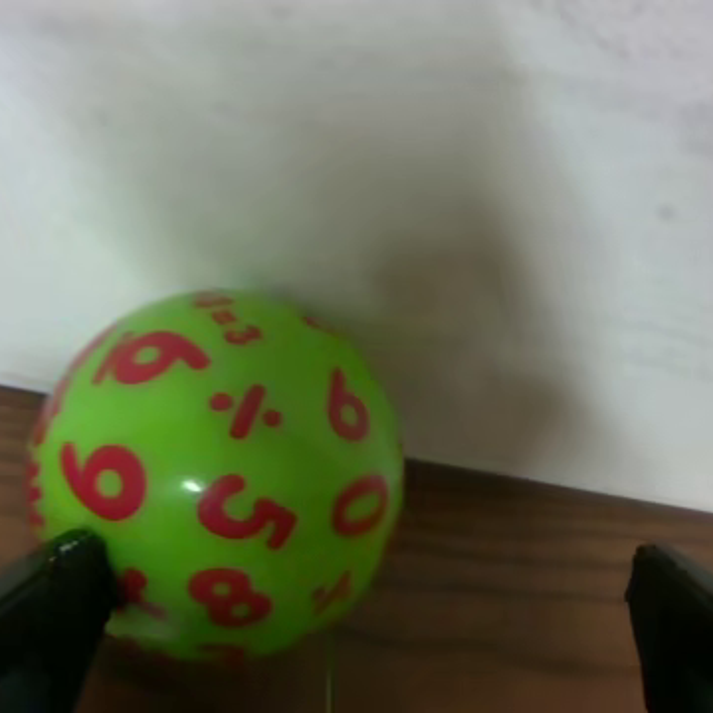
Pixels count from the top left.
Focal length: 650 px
<question>Does the green ball lie closer than 6 centimetres to the tips of the claw?
1: Yes
2: No</question>
<answer>1</answer>
